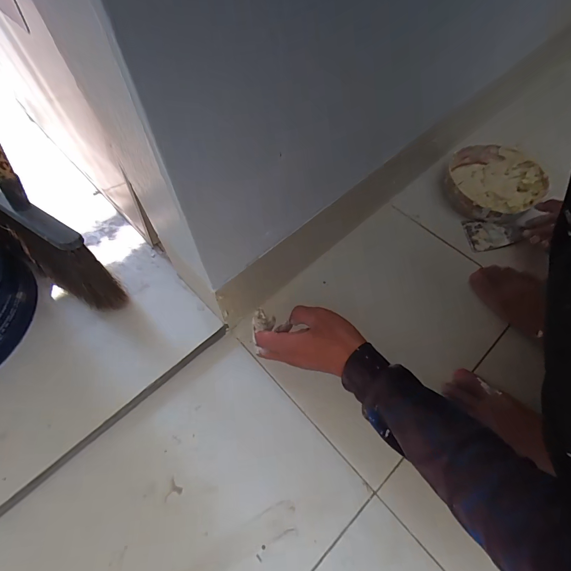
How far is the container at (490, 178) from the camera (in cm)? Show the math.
Opposite edges: (444, 182), (549, 182)
Real span ~ 20.8 cm
Span in pixels = 549 - 444 = 105 px
Focal length ~ 330 px
Depth = focal length * real span / span in pixels = 330 * 20.8 / 105 = 65.4 cm
